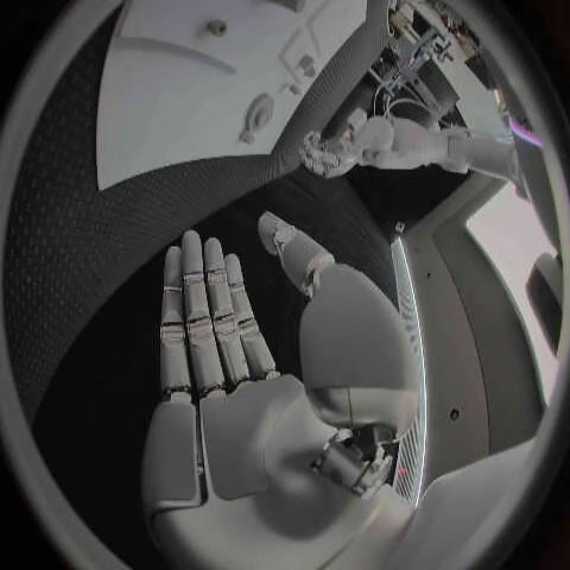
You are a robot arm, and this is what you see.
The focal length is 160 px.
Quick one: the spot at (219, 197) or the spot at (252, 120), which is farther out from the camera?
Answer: the spot at (219, 197)
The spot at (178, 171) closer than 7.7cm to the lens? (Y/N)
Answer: N
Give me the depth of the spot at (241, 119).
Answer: 20.1cm
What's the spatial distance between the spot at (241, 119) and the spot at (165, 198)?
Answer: 15.5cm
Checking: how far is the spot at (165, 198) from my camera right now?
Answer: 18.7cm
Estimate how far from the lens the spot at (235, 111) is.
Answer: 17.8cm
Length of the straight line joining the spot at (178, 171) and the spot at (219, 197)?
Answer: 14.9cm
